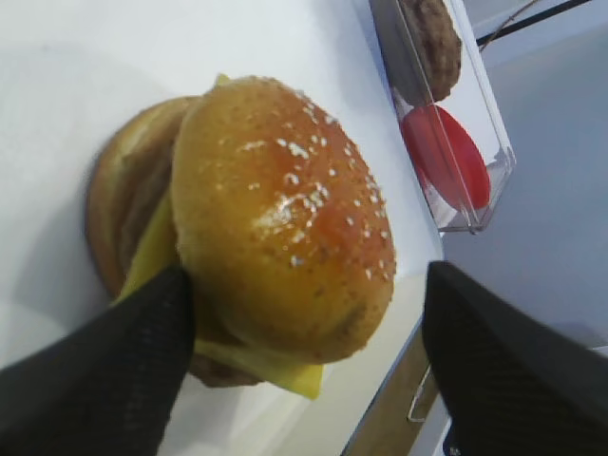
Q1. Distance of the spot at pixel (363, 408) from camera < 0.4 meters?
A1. yes

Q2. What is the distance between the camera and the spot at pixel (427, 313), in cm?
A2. 11.9 centimeters

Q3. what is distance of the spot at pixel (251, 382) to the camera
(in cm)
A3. 14.7 centimeters

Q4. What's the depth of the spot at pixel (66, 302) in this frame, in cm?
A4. 13.8 centimeters

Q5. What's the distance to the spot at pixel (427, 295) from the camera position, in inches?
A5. 4.7 inches

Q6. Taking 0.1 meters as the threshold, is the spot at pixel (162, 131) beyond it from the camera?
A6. yes

